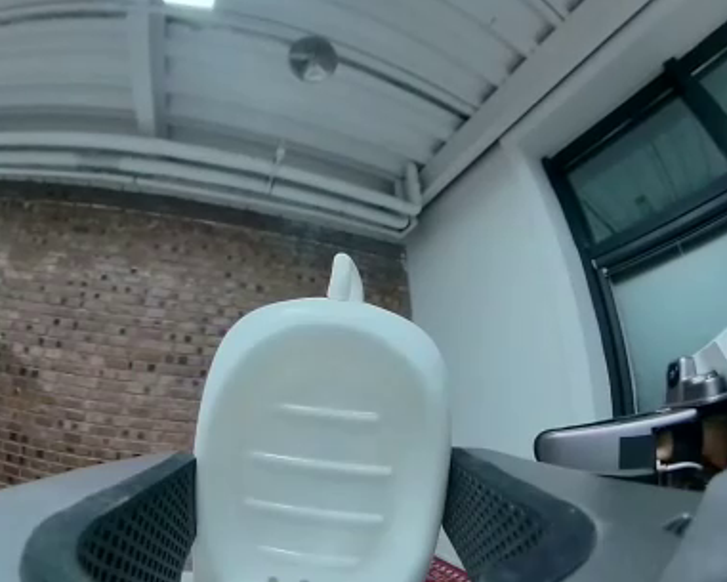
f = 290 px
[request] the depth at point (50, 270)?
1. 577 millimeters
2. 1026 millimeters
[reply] 2
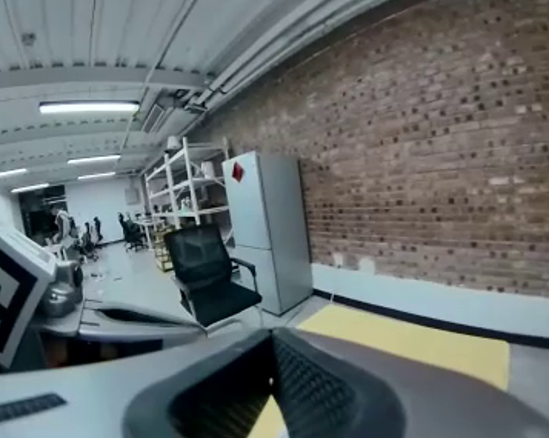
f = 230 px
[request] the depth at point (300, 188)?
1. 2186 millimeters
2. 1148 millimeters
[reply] 1
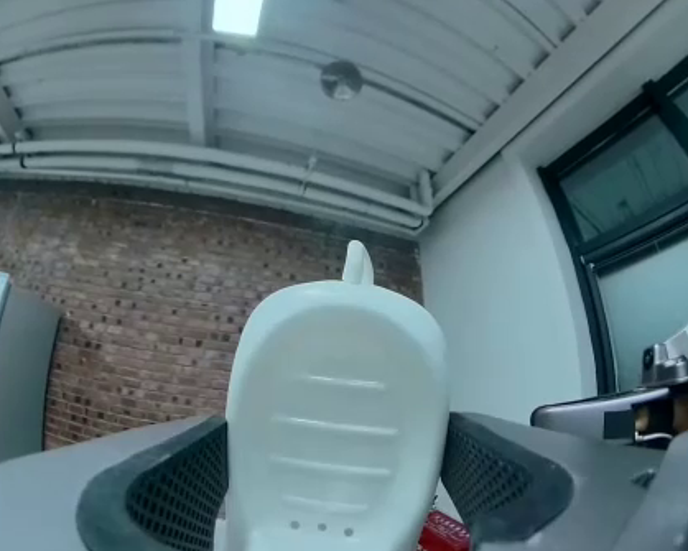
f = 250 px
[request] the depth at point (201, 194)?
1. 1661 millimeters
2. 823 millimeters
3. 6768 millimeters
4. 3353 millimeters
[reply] 1
